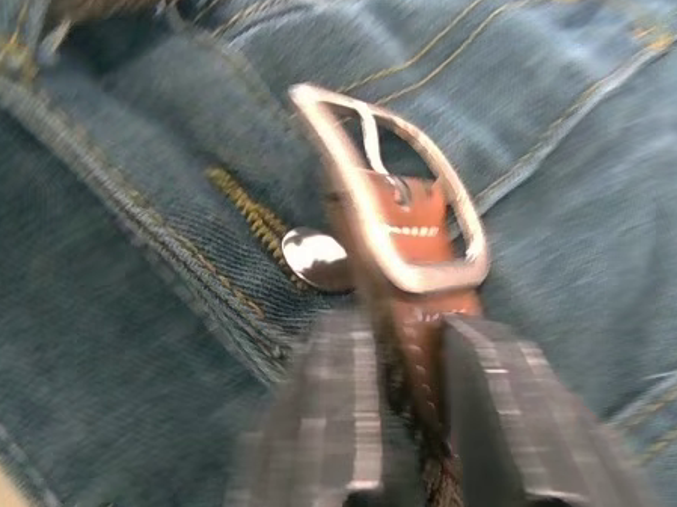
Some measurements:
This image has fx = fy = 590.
Could you estimate how far the spot at column 98, row 362 is from the camera? Measure in metres. A rough figure will do. Just the number. 0.11
The spot at column 587, row 252 is how far from the camera? Measure in metres. A rough figure will do. Just the number. 0.14
How much distance separates the camera from the spot at column 548, row 26? Measure in metres. A rough figure will do. Just the number. 0.17
Measured from the camera, is the spot at column 39, row 80 farther than the spot at column 569, row 227? Answer yes or no. no
Is the camera more than 0.053 meters away from the spot at column 465, row 240? Answer yes or no. yes
Between the spot at column 130, row 132 and the spot at column 587, row 252, what's the distance? Measure in metres. A rough figure will do. Just the number. 0.11
Could you check if the spot at column 130, row 132 is closer to the camera than 0.07 meters? Answer yes or no. no
How long would a straight line from the spot at column 569, row 227 to the spot at column 465, row 240 be? Measure in metres. A rough figure will do. Just the number. 0.03
